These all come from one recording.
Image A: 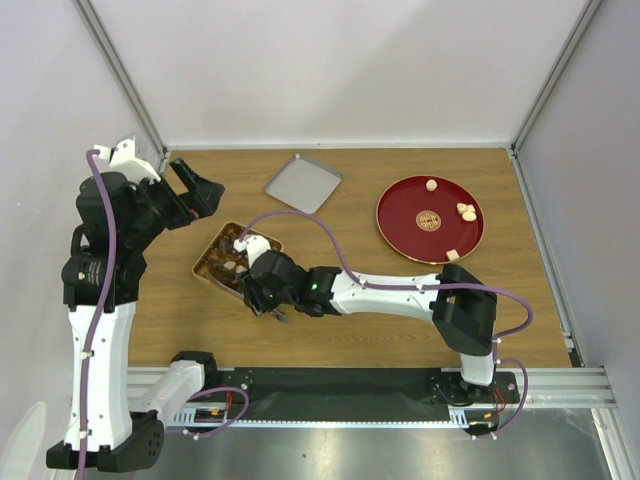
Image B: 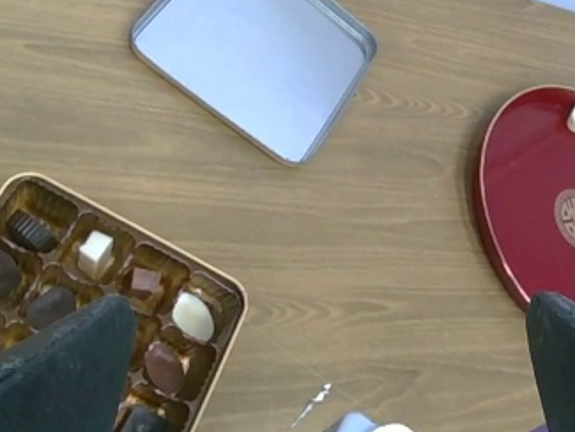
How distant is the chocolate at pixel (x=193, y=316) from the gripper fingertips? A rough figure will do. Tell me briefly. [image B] Something like 14 inches.
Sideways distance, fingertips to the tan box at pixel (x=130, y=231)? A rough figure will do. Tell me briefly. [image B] Just about 5 inches left.
